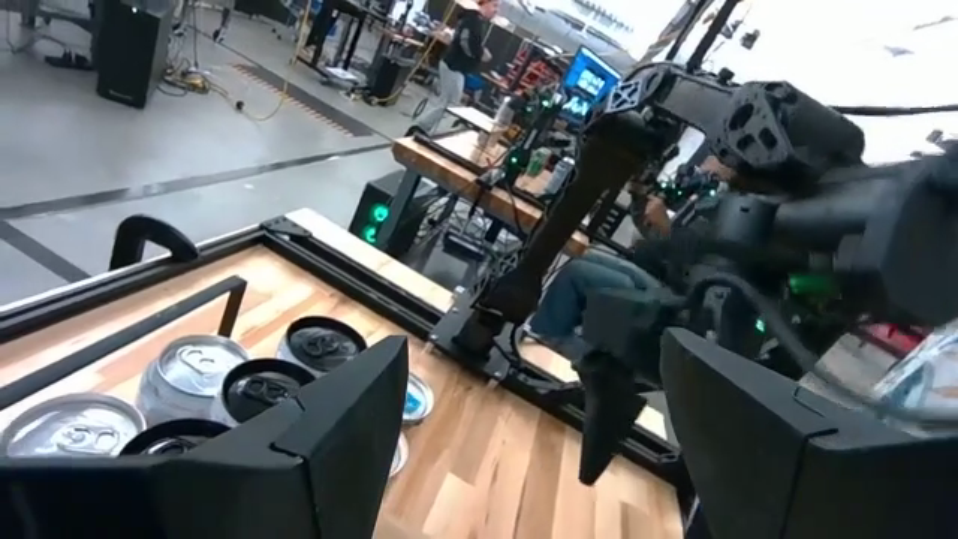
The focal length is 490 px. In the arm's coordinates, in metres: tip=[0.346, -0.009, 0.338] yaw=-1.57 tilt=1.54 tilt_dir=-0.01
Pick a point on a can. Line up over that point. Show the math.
Can: at (81, 424)
Going straight down, the gripper lands: below the image
Gap right in the image ≈ -0.141 m
Gap up in the image ≈ 0.094 m
Image right, in the arm's axes = (cos(yaw), sin(yaw)) = (cos(-1.57), sin(-1.57)) = (0.001, -1.000)
Image up, in the arm's axes = (-sin(yaw), cos(yaw)) = (1.000, 0.001)
Move = gap right × image right + gap up × image up = -0.141 × (0.001, -1.000) + 0.094 × (1.000, 0.001) = (0.094, 0.141) m
New position = tip + move = (0.346, -0.009) + (0.094, 0.141) = (0.440, 0.132) m
Length of the move = √(0.094² + 0.141²) = 0.169 m
Lined up already (within 0.02 m)? 0.169 ≥ 0.02, so no
